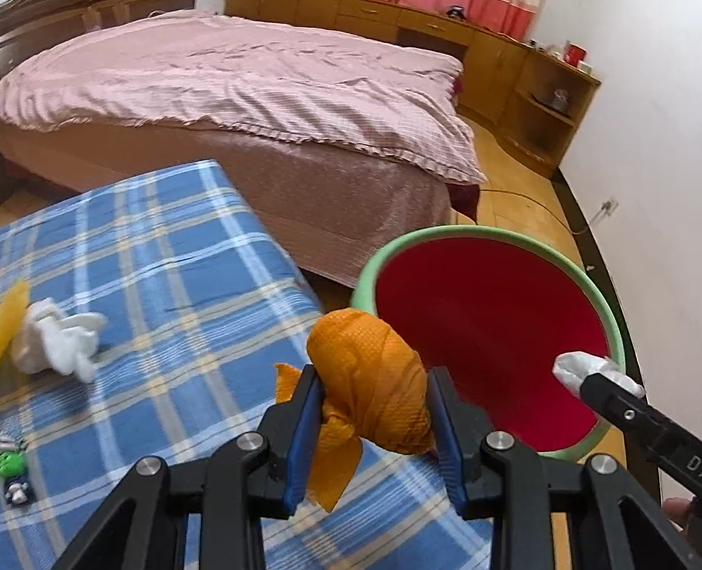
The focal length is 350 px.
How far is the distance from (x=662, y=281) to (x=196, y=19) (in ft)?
9.445

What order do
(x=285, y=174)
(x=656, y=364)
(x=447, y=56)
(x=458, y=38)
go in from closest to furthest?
1. (x=285, y=174)
2. (x=656, y=364)
3. (x=447, y=56)
4. (x=458, y=38)

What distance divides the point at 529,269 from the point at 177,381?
33.5cm

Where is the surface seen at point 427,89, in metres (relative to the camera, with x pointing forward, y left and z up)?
(0.924, -0.219, 0.592)

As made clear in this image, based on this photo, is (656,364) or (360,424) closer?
(360,424)

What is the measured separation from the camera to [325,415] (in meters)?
0.104

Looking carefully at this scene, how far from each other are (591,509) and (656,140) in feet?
5.429

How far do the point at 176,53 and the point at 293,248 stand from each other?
1.070 meters

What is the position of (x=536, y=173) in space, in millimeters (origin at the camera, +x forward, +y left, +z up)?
(2066, -1253, 769)

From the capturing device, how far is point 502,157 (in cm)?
209.9

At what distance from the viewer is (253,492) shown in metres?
0.064

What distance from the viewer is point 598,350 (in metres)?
0.262

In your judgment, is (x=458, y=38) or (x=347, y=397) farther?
(x=458, y=38)

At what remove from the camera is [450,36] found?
220.2cm

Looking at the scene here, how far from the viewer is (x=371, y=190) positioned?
696 millimetres

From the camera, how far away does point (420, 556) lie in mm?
148

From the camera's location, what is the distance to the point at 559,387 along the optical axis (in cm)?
30.4

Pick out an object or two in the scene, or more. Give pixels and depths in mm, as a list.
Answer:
- green-rimmed red bin (489, 343): 400 mm
- blue plaid cover (115, 275): 247 mm
- orange cloth wad (370, 381): 102 mm
